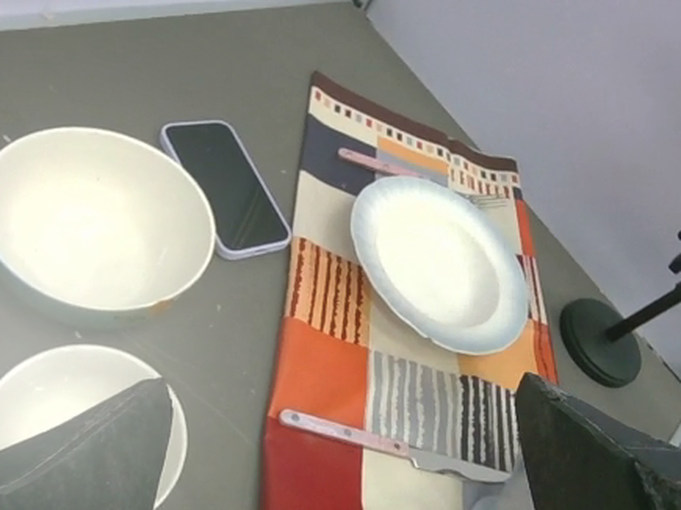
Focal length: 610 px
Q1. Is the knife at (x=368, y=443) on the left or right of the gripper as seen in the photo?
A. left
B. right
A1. B. right

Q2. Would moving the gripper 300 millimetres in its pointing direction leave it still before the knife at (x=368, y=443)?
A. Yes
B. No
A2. B. No

